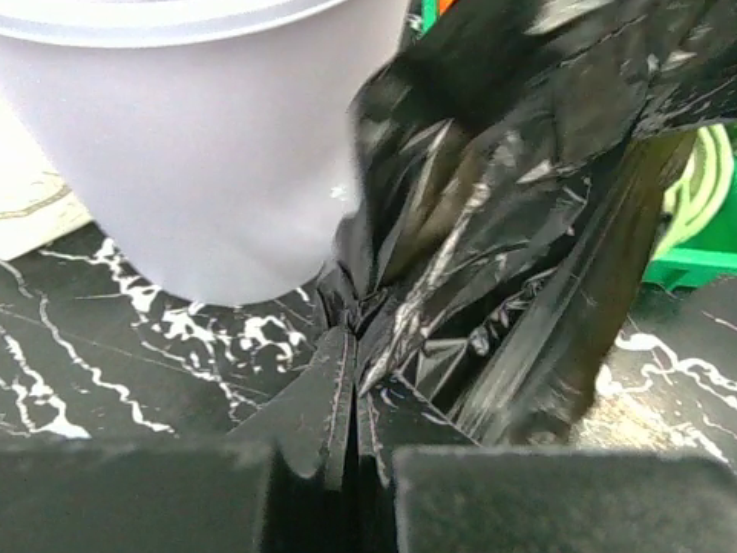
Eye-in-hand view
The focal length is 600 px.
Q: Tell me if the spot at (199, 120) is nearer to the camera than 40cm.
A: yes
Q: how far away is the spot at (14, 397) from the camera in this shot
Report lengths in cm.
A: Measured from the camera, the spot at (14, 397) is 38.7cm away.
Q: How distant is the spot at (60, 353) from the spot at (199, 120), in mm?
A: The spot at (199, 120) and the spot at (60, 353) are 251mm apart.
